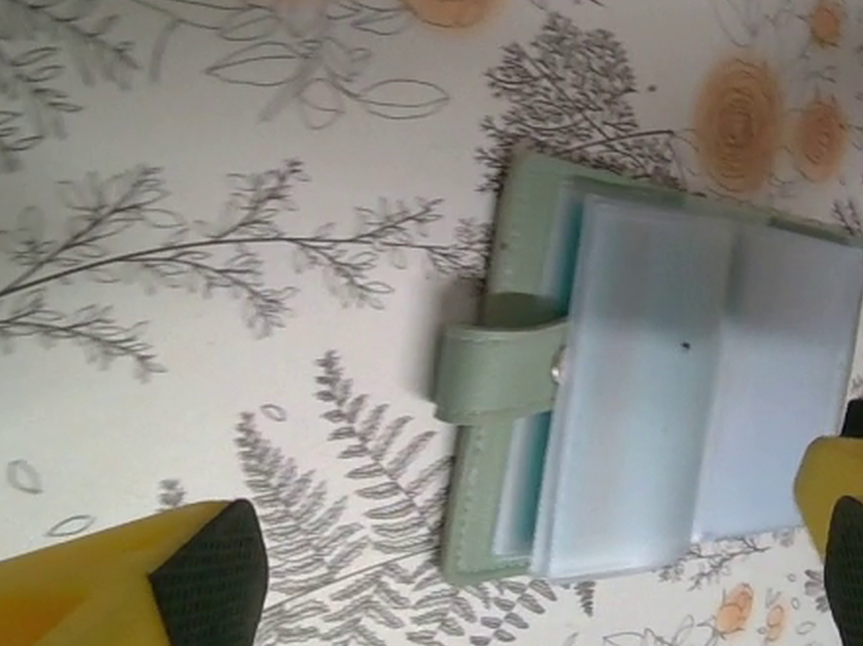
With x increasing rightward, is the step dx from the card holder at (641, 385) to the image centre positive?
no
Before grasping, the arm should get the card holder at (641, 385) into the image centre. Should the camera yaw left or right?
right
